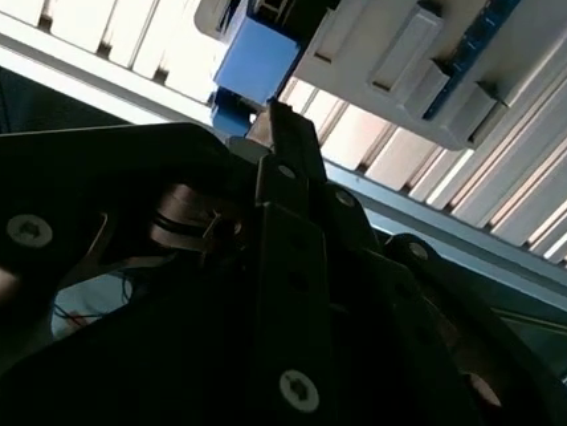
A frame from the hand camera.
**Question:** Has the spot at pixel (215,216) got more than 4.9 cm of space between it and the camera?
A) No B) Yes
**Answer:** B

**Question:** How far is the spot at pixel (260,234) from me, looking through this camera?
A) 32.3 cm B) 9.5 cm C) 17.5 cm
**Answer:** B

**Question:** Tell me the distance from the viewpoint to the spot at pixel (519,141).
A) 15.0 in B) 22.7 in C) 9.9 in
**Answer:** A

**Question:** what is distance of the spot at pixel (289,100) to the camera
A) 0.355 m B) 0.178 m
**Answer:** A

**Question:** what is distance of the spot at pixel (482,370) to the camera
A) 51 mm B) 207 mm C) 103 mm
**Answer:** C

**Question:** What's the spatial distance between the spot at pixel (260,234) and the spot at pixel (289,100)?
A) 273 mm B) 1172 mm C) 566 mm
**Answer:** A

